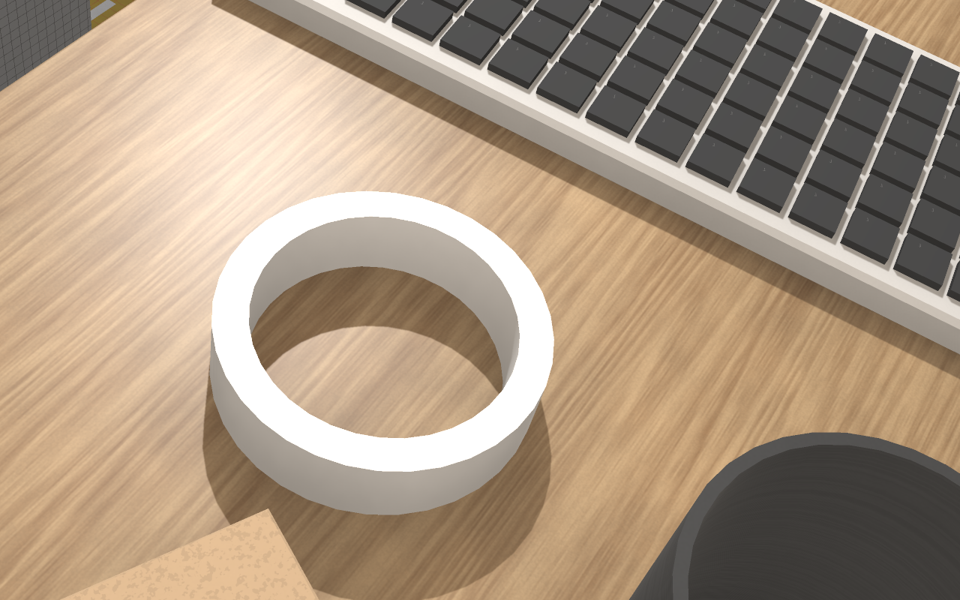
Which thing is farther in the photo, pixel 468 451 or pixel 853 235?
pixel 853 235

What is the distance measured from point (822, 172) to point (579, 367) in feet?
0.388

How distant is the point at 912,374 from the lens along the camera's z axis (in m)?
0.413

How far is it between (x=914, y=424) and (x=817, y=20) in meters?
0.174

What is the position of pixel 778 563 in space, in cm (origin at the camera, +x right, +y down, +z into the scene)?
(7.2, 6.3, 30.7)

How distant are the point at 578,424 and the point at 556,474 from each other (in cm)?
1.9

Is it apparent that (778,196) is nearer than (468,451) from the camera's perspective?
No

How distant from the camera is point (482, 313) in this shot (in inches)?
15.35

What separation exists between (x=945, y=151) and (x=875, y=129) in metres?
0.026

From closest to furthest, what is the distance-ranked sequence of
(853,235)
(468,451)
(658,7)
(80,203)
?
(468,451), (80,203), (853,235), (658,7)

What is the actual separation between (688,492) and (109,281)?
7.10 inches

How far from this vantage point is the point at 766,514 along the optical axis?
286mm

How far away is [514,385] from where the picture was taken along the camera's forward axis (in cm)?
35.1

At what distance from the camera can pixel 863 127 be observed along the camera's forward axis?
45.7cm

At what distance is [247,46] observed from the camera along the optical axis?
446 mm

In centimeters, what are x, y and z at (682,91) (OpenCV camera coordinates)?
(7.1, -7.3, 44.9)

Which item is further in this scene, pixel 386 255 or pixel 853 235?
pixel 853 235

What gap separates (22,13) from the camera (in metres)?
0.891

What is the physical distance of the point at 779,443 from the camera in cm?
26.1

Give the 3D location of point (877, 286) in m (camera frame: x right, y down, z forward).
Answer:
(0.130, -0.005, 0.416)

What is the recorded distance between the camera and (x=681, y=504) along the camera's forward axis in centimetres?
36.7

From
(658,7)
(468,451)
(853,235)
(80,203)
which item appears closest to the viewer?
(468,451)

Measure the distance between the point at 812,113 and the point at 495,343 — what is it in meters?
0.154
